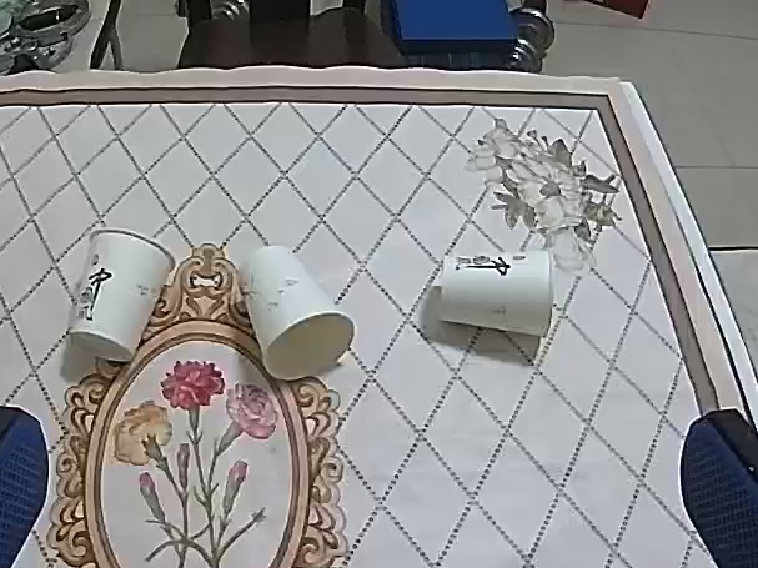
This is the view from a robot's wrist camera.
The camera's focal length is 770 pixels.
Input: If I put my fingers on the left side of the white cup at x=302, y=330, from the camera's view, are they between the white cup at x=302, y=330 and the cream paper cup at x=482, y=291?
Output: no
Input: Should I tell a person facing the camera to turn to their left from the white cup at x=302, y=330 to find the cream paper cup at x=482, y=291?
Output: yes
